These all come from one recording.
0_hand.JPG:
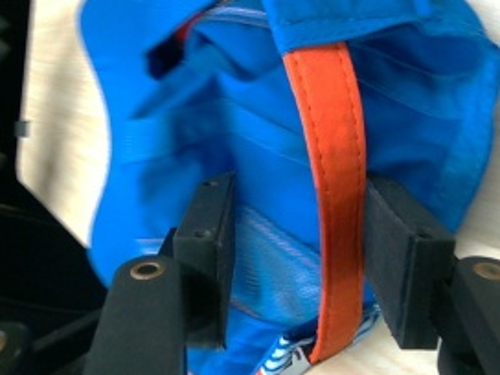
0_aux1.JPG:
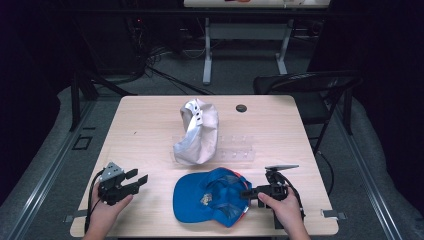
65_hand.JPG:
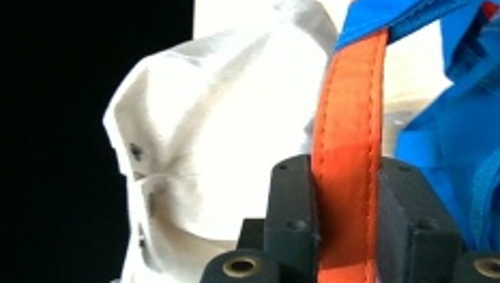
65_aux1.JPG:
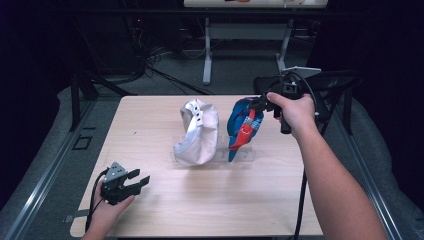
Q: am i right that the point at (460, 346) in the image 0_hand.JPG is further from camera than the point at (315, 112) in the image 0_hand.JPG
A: no
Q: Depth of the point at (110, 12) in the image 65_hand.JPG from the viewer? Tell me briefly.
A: Roughly 1.34 m from the viewpoint.
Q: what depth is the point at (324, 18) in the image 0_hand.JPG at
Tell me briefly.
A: The camera is 0.09 m from the point at (324, 18) in the image 0_hand.JPG.
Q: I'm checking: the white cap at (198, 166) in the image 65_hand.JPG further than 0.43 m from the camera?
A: no
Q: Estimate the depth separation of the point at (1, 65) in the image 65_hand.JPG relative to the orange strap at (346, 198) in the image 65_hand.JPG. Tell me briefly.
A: The point at (1, 65) in the image 65_hand.JPG sits 1.05 m further back.
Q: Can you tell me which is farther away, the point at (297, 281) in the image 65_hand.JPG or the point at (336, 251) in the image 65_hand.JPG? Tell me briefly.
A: The point at (336, 251) in the image 65_hand.JPG is deeper.
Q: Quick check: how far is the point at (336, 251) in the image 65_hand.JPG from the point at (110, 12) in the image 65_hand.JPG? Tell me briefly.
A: They're about 1.35 m apart.
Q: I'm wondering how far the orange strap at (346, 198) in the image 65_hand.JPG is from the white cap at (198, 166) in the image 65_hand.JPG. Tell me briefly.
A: Approximately 0.14 m.
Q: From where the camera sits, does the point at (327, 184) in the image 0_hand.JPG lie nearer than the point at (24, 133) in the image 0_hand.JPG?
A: yes
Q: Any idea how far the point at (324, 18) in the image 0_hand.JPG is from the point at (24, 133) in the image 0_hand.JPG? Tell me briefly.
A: Looks like 0.48 m.
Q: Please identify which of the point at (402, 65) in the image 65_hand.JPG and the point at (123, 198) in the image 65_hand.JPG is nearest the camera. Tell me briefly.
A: Going with the point at (402, 65) in the image 65_hand.JPG.
